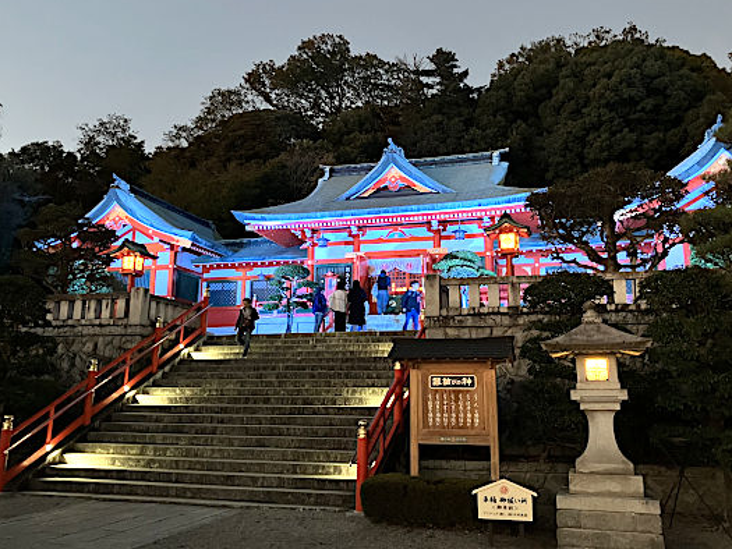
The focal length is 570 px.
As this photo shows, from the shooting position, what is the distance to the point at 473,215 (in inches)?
737

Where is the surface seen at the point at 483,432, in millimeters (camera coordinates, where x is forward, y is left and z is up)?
(7825, -1593, -2151)

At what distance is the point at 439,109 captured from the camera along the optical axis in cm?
3872

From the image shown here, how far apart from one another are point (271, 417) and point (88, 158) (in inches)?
1494

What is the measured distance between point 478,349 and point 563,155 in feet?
89.8

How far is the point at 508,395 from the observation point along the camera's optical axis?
420 inches

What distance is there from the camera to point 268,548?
599 cm

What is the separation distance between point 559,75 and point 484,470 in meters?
32.0

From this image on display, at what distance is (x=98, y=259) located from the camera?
695 inches

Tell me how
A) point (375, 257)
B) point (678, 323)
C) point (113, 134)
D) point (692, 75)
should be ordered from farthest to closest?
point (113, 134) → point (692, 75) → point (375, 257) → point (678, 323)

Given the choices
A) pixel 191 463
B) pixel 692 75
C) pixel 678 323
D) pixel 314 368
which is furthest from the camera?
pixel 692 75

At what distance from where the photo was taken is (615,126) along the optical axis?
3092 centimetres

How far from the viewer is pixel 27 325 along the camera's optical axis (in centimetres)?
1038

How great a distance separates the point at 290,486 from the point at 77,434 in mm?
4507

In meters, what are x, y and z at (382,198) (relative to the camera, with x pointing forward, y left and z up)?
(20.50, -0.60, 2.72)

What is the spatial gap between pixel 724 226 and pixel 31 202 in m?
30.5

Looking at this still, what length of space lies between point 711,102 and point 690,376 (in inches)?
1093

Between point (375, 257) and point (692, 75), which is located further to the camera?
point (692, 75)

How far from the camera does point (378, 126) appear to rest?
4039 cm

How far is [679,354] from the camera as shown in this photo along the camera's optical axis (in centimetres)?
751

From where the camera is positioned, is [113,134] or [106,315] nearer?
[106,315]

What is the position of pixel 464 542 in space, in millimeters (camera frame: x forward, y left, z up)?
(6308, -1083, -2934)

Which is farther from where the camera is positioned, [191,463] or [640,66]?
[640,66]
